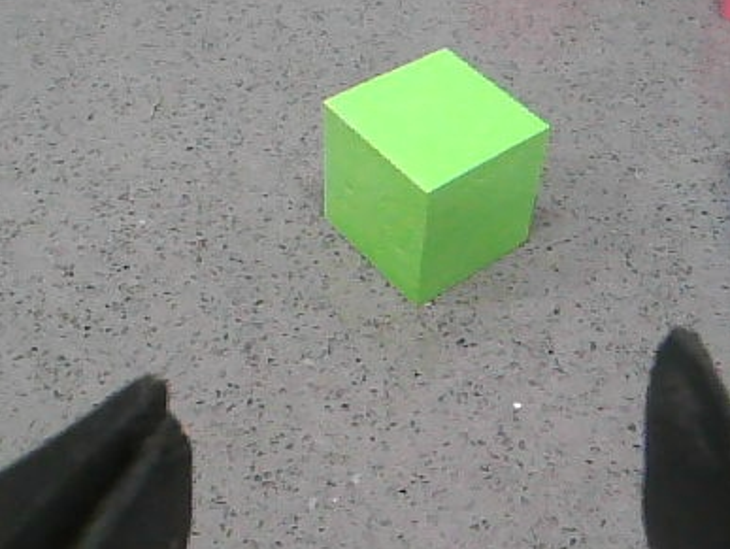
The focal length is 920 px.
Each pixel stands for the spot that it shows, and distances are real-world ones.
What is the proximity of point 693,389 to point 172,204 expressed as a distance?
1.015 ft

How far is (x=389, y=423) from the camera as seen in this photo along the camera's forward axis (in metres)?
0.319

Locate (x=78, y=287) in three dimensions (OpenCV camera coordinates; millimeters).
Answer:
(-107, 5, 357)

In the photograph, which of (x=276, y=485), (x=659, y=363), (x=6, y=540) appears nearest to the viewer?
(x=6, y=540)

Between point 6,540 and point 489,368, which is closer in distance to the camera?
point 6,540

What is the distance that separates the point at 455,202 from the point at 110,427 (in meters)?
0.236

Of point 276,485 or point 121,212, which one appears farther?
point 121,212

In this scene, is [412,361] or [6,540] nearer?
[6,540]

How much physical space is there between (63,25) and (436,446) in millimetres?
292

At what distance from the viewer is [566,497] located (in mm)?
302

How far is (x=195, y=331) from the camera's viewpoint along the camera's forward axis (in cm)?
34.4

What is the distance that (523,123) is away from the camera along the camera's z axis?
33.0 centimetres

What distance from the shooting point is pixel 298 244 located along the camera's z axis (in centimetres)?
37.3

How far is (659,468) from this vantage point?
0.109 meters

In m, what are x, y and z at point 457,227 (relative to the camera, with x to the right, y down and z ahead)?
(0.033, -0.017, 0.332)

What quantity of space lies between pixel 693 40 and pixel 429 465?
0.958ft

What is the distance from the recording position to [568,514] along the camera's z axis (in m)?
0.298

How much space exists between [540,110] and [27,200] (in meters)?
0.229

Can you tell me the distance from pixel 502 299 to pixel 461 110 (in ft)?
0.246

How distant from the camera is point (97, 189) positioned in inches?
15.41

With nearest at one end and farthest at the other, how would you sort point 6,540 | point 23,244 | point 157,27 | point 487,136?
point 6,540 → point 487,136 → point 23,244 → point 157,27

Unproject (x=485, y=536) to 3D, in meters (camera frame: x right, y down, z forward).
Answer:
(0.038, 0.083, 0.293)

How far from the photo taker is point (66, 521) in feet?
0.282
